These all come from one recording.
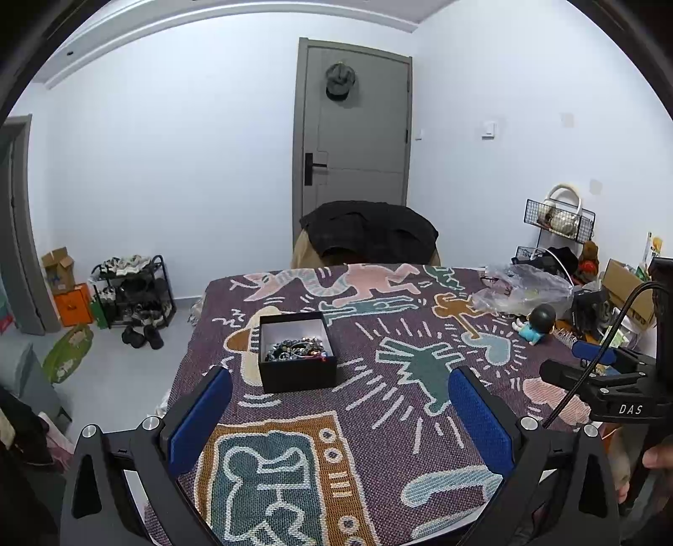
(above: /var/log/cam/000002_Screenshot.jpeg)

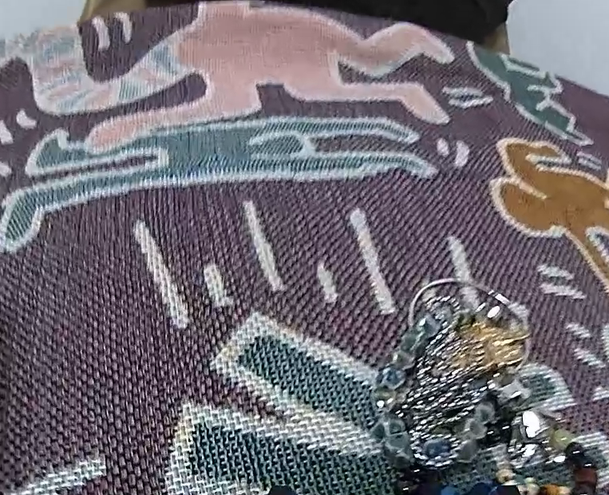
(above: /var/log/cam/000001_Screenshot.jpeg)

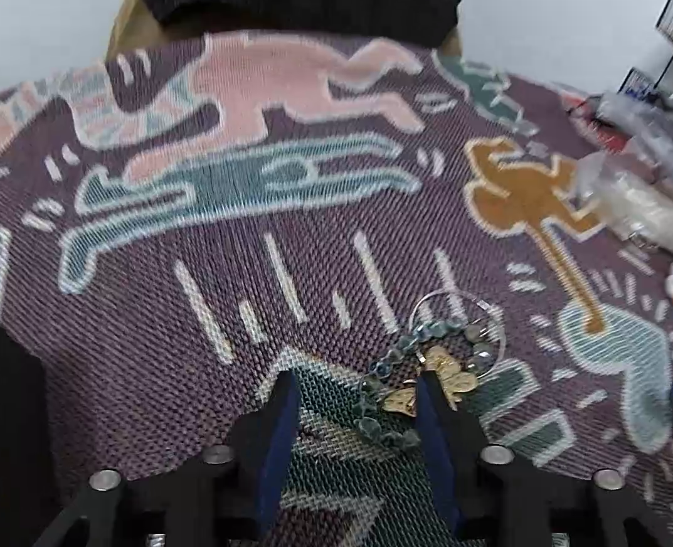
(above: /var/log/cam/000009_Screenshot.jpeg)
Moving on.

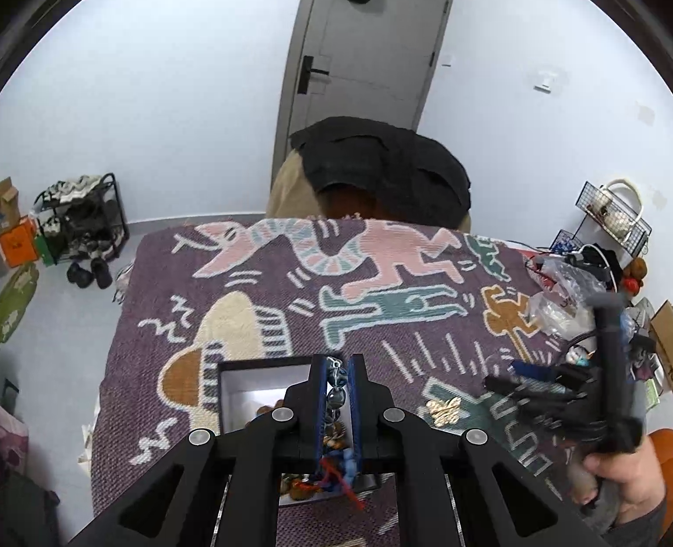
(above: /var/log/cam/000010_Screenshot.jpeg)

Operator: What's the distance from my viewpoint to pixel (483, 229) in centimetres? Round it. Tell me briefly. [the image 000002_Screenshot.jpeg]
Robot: Close to 118 cm.
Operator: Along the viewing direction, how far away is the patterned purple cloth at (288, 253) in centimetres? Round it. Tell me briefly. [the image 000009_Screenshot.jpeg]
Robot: Somewhere near 20 cm.
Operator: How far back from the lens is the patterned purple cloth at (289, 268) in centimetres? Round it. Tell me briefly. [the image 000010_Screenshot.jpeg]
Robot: The patterned purple cloth at (289, 268) sits about 37 cm away.
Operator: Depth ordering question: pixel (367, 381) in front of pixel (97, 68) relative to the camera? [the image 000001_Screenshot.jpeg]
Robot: yep
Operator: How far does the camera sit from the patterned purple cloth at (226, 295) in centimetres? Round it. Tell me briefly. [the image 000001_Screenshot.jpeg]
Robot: Around 18 cm.
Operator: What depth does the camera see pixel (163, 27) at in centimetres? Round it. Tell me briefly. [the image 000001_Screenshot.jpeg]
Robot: Roughly 32 cm.
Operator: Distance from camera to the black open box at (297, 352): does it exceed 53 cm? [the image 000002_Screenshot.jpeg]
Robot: nope
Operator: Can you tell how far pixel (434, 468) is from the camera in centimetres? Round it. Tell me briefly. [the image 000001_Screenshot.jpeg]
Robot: About 13 cm from the camera.
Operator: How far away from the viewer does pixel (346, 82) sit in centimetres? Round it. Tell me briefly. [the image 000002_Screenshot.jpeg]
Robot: The camera is 131 cm from pixel (346, 82).
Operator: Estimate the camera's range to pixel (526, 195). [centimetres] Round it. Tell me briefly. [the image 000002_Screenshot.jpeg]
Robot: Its depth is about 87 cm.
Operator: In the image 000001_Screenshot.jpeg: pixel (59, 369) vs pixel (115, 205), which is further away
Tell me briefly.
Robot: The farther one is pixel (115, 205).
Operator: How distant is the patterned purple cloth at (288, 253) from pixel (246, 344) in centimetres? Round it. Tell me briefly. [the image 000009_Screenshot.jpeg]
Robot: Around 6 cm, point to point.
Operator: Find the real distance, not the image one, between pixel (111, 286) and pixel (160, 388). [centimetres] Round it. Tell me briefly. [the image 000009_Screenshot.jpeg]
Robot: Around 6 cm.
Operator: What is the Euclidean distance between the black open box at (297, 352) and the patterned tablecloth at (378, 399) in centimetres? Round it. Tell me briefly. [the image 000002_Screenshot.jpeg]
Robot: About 14 cm apart.
